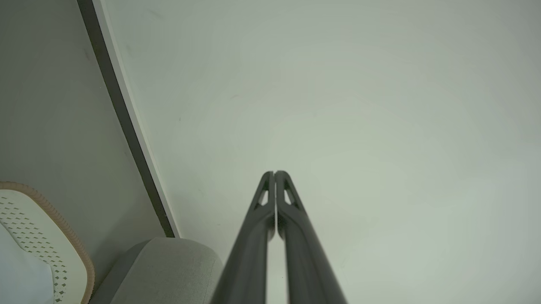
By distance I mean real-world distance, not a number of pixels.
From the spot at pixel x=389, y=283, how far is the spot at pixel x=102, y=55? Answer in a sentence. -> The real-world distance between the spot at pixel x=389, y=283 and the spot at pixel x=102, y=55 is approximately 61.6 in.
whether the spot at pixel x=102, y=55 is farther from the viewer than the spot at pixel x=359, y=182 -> No
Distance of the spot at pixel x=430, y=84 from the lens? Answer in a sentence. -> The estimated depth of the spot at pixel x=430, y=84 from the camera is 22.3 in.
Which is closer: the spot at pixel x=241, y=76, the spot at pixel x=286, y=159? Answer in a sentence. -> Comparing the spot at pixel x=241, y=76 with the spot at pixel x=286, y=159, the nearer to the camera is the spot at pixel x=241, y=76.
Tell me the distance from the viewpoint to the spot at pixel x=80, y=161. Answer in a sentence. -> The distance between the lens and the spot at pixel x=80, y=161 is 20.7 in.
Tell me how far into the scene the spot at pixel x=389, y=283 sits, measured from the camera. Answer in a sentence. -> The spot at pixel x=389, y=283 has a depth from the camera of 42.4 in.
